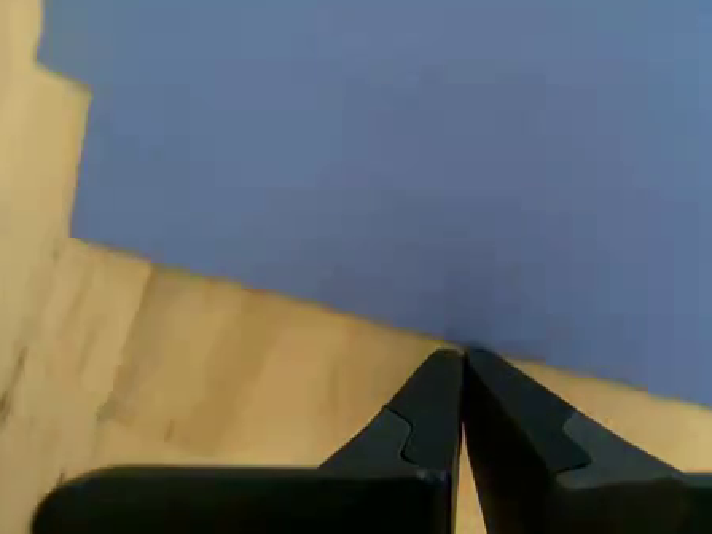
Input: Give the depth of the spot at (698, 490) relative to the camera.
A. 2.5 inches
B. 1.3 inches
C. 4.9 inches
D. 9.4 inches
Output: B.
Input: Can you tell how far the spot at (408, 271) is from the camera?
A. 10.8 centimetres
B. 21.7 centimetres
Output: A.
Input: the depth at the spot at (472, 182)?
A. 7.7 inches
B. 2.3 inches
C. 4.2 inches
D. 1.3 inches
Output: C.
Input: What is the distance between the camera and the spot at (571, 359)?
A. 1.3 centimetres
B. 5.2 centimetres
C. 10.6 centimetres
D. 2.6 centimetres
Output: C.
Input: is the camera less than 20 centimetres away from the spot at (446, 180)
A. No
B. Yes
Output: B.
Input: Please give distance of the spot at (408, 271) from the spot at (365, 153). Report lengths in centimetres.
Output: 2.6 centimetres
